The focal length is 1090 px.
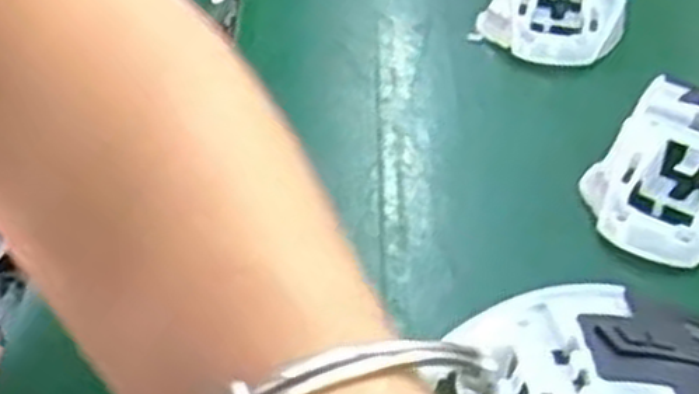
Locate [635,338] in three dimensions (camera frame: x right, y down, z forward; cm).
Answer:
(8.1, 4.0, 32.0)

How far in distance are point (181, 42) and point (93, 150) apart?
0.117 feet

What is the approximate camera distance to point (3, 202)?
24.9cm

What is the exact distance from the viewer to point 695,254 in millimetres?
404

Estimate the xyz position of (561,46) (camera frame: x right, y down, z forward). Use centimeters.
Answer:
(9.8, -7.0, 52.1)

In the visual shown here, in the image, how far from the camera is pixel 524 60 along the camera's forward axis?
52.8 cm

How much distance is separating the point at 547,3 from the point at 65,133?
363 millimetres

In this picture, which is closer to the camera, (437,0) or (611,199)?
(611,199)

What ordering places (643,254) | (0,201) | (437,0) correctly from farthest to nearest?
(437,0) → (643,254) → (0,201)

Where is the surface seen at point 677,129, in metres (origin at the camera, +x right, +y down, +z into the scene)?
(0.124, -0.026, 0.427)

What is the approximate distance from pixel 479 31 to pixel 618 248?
0.562ft

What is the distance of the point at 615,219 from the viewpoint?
0.414 metres

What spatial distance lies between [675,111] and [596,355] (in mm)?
149

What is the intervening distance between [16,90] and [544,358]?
0.172 m

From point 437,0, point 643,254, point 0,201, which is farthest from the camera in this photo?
point 437,0

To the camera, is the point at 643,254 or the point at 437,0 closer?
the point at 643,254

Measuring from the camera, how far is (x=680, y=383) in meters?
0.318

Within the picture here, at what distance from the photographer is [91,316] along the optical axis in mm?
234

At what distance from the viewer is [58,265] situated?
23.9 centimetres

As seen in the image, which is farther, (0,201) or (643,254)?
(643,254)

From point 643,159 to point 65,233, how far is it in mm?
256

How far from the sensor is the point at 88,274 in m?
0.230

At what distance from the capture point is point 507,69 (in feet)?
1.779
